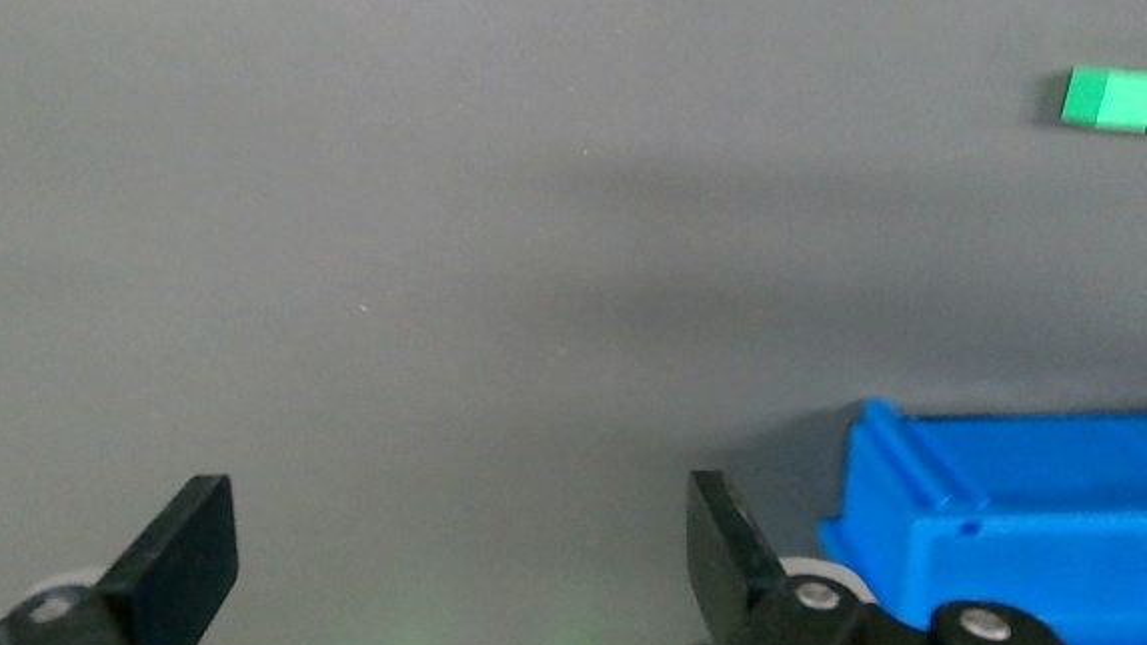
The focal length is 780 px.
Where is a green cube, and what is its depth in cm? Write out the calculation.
Pixel: (1105, 101)
Edge pixels: (1102, 69), (1102, 131)
Size in pixels = 131 - 69 = 62 px
Real size ≈ 4.2 cm
Depth = focal length · real size / size in pixels = 780 · 4.2 / 62 = 52.8 cm
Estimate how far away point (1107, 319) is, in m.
0.595
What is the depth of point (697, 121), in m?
0.561
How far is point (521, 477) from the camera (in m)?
0.657
